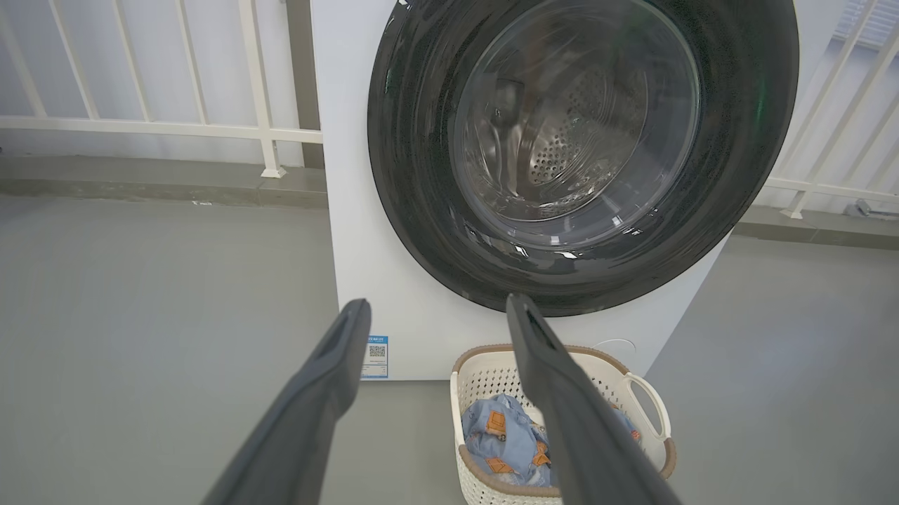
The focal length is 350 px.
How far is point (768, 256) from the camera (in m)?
1.261
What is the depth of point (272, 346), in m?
0.668
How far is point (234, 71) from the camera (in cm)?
105.7
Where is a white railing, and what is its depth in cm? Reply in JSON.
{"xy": [260, 90], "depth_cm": 105.2}
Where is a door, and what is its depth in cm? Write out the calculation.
Pixel: (421, 211)
Edges: (370, 158), (776, 158)
Span in pixels = 776 - 370 = 406 px
Actual span ≈ 46.6 cm
Depth = focal length * actual span / span in pixels = 350 * 46.6 / 406 = 40.2 cm
